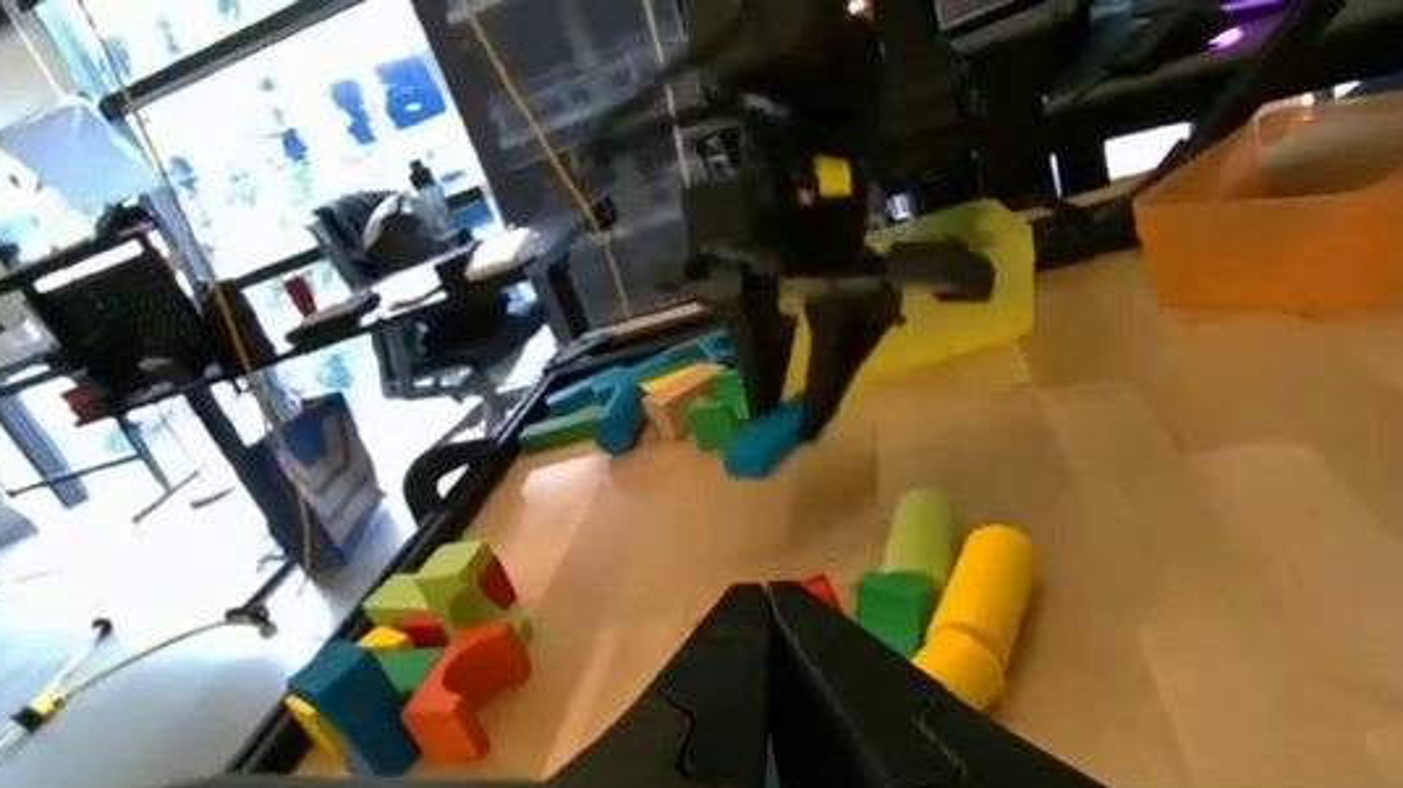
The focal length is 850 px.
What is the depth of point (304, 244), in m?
3.587
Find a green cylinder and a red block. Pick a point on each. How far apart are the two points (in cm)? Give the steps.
Green cylinder: pixel (920, 553), depth ~ 34.8 cm
Red block: pixel (482, 666), depth ~ 40.5 cm
Difference in the image plane ~ 20.0 cm
Depth difference = 40.5 - 34.8 = 5.7 cm
Total distance = sqrt(difference in the image plane**2 + depth difference**2) = sqrt(20.0**2 + 5.7**2) = 20.8 cm
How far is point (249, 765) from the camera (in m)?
0.395
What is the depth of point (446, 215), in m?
2.731
